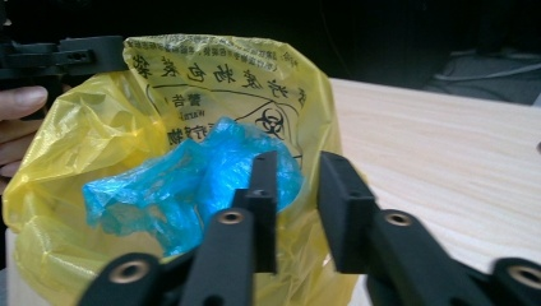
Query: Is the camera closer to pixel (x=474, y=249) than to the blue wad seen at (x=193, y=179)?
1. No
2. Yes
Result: 1
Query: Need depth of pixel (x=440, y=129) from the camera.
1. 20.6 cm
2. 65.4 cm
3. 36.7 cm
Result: 3
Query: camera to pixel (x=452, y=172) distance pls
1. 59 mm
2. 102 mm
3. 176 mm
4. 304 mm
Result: 4
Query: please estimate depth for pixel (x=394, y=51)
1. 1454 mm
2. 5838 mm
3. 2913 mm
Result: 1
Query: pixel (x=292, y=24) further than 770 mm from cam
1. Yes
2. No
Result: 1
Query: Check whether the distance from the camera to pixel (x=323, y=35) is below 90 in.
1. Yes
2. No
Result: 1
